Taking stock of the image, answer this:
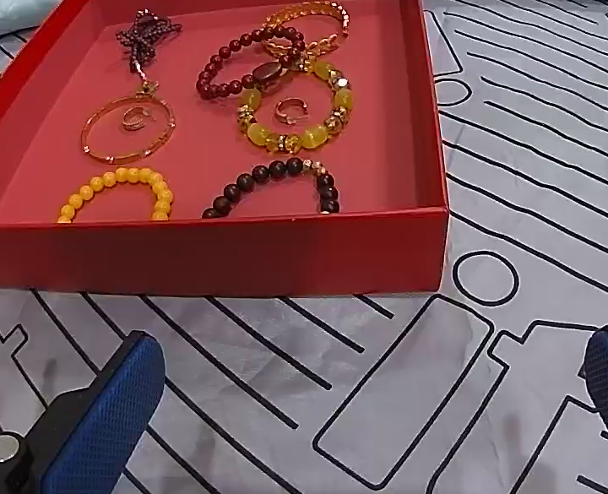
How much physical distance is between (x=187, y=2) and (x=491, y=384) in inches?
12.60

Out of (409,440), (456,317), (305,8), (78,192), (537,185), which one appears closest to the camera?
(409,440)

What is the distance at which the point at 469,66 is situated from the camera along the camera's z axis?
27.3cm

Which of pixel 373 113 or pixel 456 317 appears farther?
pixel 373 113

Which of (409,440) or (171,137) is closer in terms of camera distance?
(409,440)

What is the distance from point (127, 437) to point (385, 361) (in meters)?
0.112

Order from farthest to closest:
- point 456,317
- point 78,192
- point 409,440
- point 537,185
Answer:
point 78,192
point 537,185
point 456,317
point 409,440

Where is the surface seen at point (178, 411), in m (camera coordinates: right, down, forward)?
(-0.047, 0.061, 0.185)

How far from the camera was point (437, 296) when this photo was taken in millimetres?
196

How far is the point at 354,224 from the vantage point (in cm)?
16.2

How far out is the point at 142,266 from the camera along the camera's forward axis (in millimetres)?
194

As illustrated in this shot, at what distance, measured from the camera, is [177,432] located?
0.180 meters

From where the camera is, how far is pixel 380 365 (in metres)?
0.184

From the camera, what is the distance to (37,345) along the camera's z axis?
8.22 inches

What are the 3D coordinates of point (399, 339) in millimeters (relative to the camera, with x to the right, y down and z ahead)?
(34, 34, 189)

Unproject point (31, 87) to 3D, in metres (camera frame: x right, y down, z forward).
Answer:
(-0.174, -0.093, 0.286)

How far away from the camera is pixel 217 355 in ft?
0.643

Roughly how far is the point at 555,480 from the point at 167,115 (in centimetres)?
26.0

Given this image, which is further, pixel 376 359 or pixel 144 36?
pixel 144 36

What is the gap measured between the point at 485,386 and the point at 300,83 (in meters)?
0.192

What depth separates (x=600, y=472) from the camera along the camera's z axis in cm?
14.5

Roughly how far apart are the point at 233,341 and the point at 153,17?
253 millimetres

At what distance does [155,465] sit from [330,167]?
0.495 feet
